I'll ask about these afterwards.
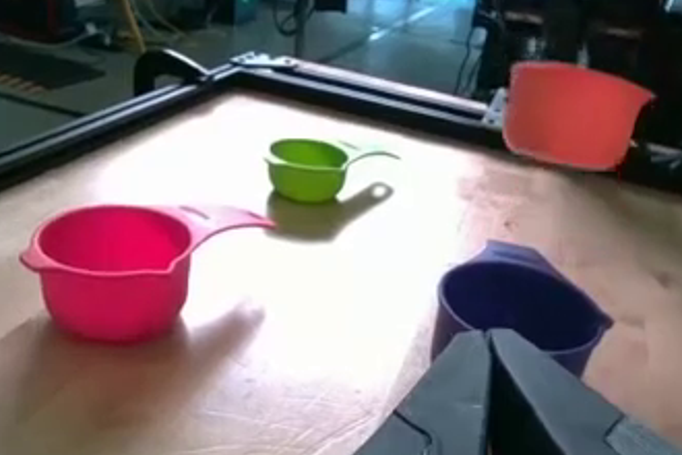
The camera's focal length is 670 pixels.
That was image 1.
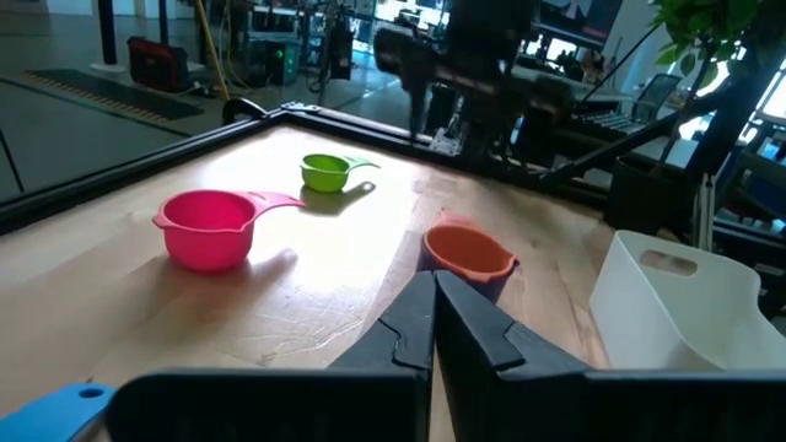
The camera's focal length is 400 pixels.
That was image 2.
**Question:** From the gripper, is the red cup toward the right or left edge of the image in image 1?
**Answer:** left

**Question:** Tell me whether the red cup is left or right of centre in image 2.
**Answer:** left

